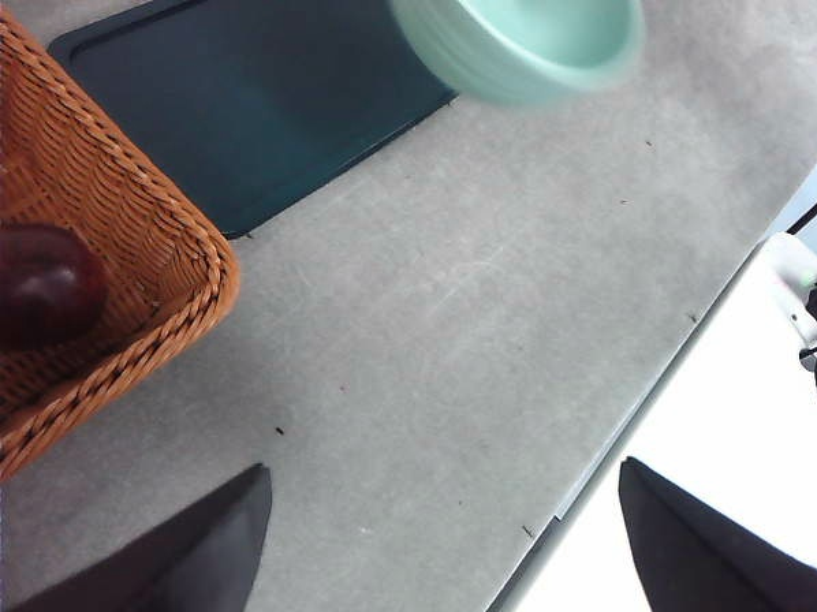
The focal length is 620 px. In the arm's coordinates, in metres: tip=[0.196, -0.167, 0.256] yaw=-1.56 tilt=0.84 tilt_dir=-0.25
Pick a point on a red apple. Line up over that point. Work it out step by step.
Red apple: at (52, 279)
Where the gripper would land: (325, 572)
Gap right in the picture ~ -0.139 m
Gap up in the picture ~ 0.117 m
Picture right, in the arm's axes = (cos(yaw), sin(yaw)) = (cos(-1.56), sin(-1.56)) = (0.011, -1.000)
Picture up, in the arm's axes = (-sin(yaw), cos(yaw)) = (1.000, 0.011)
Move = gap right * picture right + gap up * picture up = -0.139 * (0.011, -1.000) + 0.117 * (1.000, 0.011) = (0.115, 0.140) m
New position = tip + move = (0.196, -0.167) + (0.115, 0.140) = (0.311, -0.027) m
Length of the move = sqrt(0.115**2 + 0.140**2) = 0.181 m
Lined up already (within 0.02 m)? 0.181 >= 0.02, so no
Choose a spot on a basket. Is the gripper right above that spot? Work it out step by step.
Basket: at (74, 174)
Where the gripper would land: (325, 572)
Gap right in the picture ~ -0.150 m
Gap up in the picture ~ 0.188 m
Picture right, in the arm's axes = (cos(yaw), sin(yaw)) = (cos(-1.56), sin(-1.56)) = (0.011, -1.000)
Picture up, in the arm's axes = (-sin(yaw), cos(yaw)) = (1.000, 0.011)
Move = gap right * picture right + gap up * picture up = -0.150 * (0.011, -1.000) + 0.188 * (1.000, 0.011) = (0.186, 0.152) m
New position = tip + move = (0.196, -0.167) + (0.186, 0.152) = (0.382, -0.015) m
Length of the move = sqrt(0.186**2 + 0.152**2) = 0.240 m
Lined up (within 0.02 m)? 0.240 >= 0.02, so no
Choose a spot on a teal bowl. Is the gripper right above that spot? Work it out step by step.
Teal bowl: at (502, 51)
Where the gripper would land: (325, 572)
Gap right in the picture ~ 0.044 m
Gap up in the picture ~ 0.208 m
Picture right, in the arm's axes = (cos(yaw), sin(yaw)) = (cos(-1.56), sin(-1.56)) = (0.011, -1.000)
Picture up, in the arm's axes = (-sin(yaw), cos(yaw)) = (1.000, 0.011)
Move = gap right * picture right + gap up * picture up = 0.044 * (0.011, -1.000) + 0.208 * (1.000, 0.011) = (0.208, -0.042) m
New position = tip + move = (0.196, -0.167) + (0.208, -0.042) = (0.404, -0.209) m
Length of the move = sqrt(0.208**2 + (-0.042)**2) = 0.212 m
Lined up (within 0.02 m)? 0.212 >= 0.02, so no
